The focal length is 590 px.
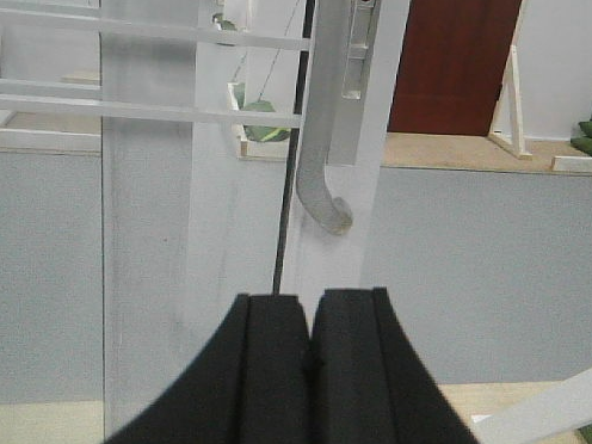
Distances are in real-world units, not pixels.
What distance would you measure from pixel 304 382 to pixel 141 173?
454 millimetres

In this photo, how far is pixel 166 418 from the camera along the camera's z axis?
0.266ft

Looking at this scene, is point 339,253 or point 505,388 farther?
point 505,388

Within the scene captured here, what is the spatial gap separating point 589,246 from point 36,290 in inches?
84.99

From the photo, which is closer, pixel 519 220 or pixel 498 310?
pixel 498 310

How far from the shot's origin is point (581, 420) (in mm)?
981

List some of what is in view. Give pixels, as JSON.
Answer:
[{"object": "transparent door", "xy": [155, 159]}]

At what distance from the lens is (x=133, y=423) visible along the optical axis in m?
0.083

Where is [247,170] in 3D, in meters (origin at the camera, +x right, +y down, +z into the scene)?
(-0.043, -0.046, 0.526)

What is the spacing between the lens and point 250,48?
0.474 metres

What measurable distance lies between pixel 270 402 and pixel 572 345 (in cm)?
179.3

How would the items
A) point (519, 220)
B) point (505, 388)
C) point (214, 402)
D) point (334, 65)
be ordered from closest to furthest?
point (214, 402), point (334, 65), point (505, 388), point (519, 220)

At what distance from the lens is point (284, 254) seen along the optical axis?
0.543 metres

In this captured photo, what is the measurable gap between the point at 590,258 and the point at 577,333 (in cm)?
54.1

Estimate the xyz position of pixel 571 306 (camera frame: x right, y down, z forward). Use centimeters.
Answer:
(85.5, 26.0, 185.6)

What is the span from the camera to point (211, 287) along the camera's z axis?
1.908 ft

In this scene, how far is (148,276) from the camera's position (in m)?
0.568

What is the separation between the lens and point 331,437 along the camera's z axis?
0.256 ft
